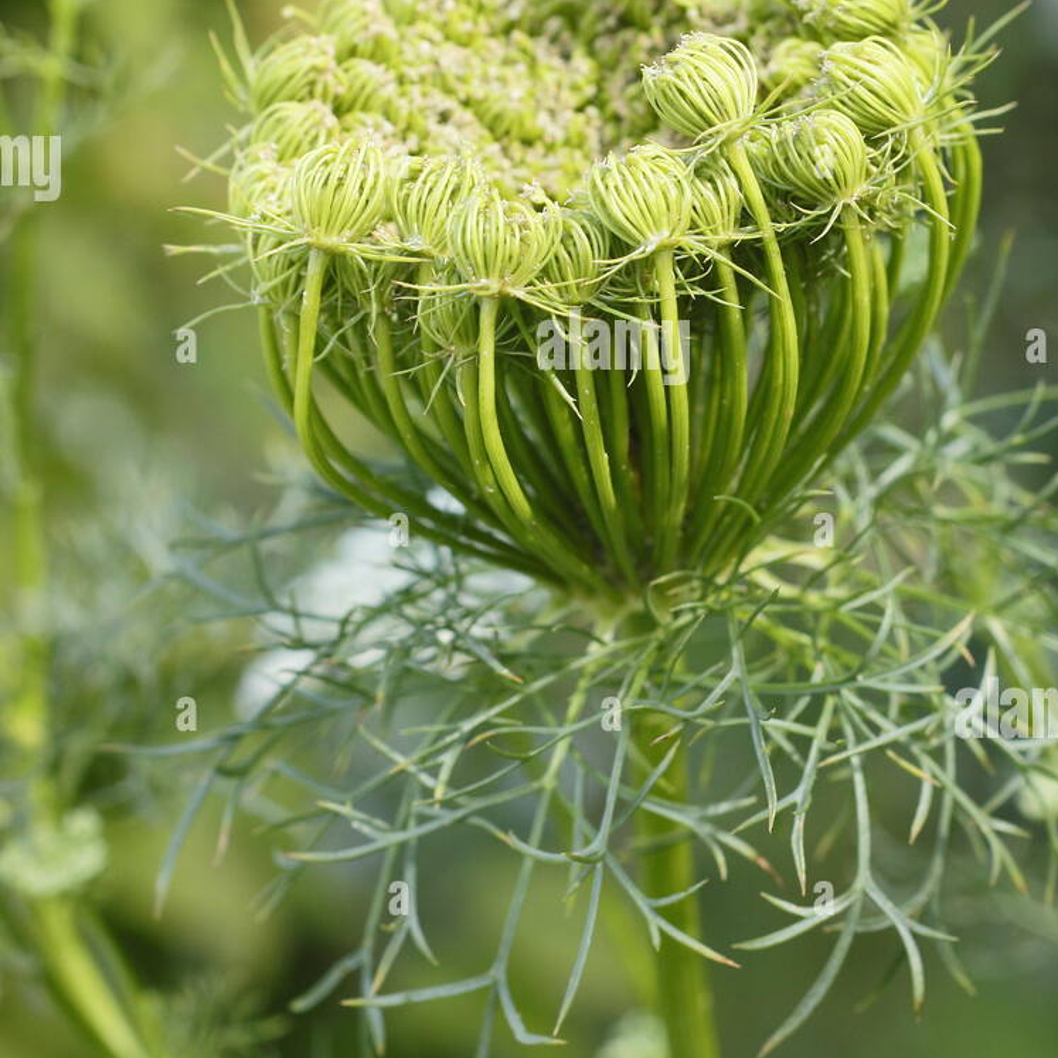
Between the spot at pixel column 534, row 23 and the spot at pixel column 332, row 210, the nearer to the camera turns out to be the spot at pixel column 332, row 210.
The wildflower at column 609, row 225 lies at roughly 25cm from the camera.
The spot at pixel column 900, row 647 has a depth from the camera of 29cm.
